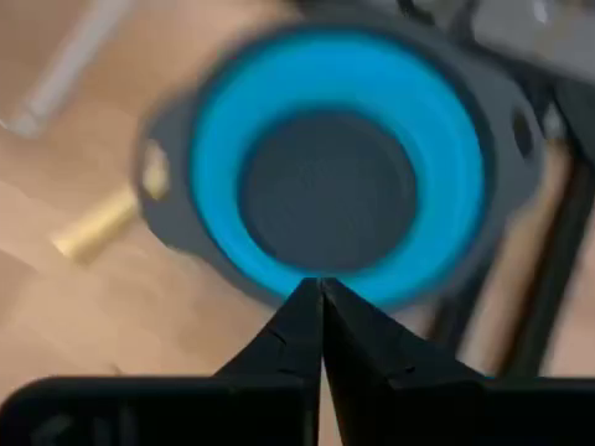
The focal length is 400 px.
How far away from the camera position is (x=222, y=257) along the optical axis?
221 millimetres

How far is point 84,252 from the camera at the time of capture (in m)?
0.295

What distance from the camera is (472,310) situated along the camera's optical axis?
0.292 meters

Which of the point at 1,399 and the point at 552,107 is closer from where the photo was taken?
the point at 1,399

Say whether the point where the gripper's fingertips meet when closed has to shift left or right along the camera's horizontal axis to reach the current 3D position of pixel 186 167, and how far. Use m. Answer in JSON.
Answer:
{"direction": "left", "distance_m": 0.071}

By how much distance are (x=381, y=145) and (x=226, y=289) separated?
0.159 metres

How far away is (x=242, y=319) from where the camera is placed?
0.292m

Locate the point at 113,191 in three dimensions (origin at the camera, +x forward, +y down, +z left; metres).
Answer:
(0.306, -0.025, 0.144)

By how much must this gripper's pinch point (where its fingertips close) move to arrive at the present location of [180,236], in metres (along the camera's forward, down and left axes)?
(0.113, -0.012, 0.071)

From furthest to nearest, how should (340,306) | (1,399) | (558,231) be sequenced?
(558,231), (1,399), (340,306)

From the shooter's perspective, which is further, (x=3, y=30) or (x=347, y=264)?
(x=3, y=30)

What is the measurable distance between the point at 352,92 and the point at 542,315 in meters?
0.209

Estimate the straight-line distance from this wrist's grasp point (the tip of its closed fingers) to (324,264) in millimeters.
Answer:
185

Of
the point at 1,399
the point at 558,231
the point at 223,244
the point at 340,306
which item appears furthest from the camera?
the point at 558,231

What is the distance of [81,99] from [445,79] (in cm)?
28.0

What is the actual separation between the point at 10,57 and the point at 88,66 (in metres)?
0.067

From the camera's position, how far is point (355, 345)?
0.230 ft

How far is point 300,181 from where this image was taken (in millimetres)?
304

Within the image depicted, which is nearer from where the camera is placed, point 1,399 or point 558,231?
point 1,399

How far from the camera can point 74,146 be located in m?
0.312

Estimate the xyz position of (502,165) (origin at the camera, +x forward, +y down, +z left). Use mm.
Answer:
(251, -35, -125)

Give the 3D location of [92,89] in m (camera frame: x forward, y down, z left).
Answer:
(0.323, -0.110, 0.170)

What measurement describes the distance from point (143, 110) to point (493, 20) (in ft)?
0.993

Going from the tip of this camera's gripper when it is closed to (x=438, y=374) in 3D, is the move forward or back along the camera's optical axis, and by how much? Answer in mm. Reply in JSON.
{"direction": "back", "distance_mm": 51}

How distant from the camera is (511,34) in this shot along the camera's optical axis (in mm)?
342

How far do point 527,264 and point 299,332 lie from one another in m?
0.291

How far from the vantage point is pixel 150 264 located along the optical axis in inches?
11.66
